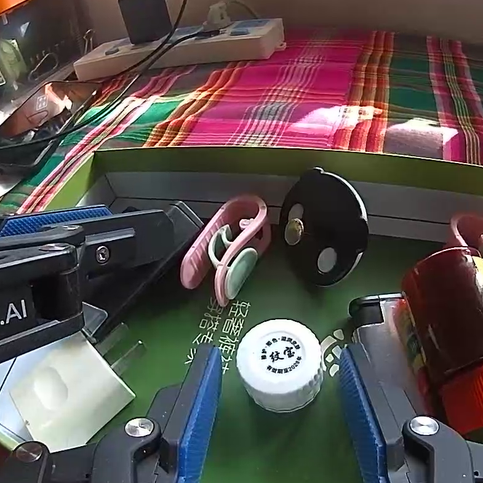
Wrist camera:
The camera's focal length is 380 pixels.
Width of the white cap at (x=280, y=362) please.
Answer: 25 millimetres
Work out how far the white cap at (x=280, y=362) is from the red bottle at (x=462, y=323).
Answer: 56 millimetres
